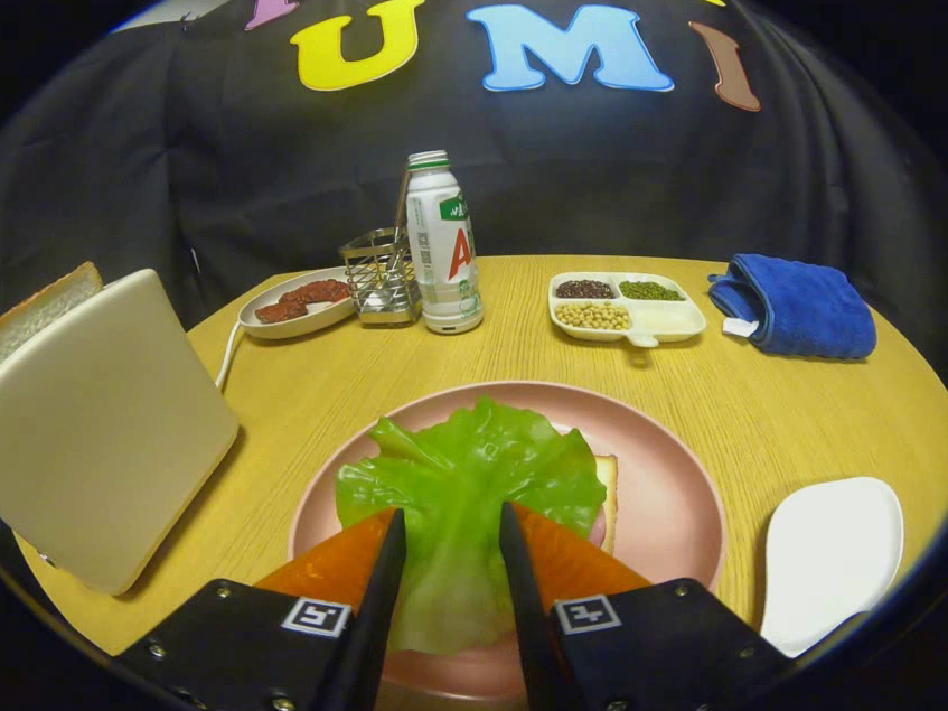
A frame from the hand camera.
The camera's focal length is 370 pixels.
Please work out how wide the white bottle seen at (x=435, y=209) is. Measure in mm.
58 mm.
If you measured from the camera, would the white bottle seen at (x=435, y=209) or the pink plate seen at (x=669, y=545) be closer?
The pink plate.
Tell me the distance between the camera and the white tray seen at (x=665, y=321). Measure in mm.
319 mm.
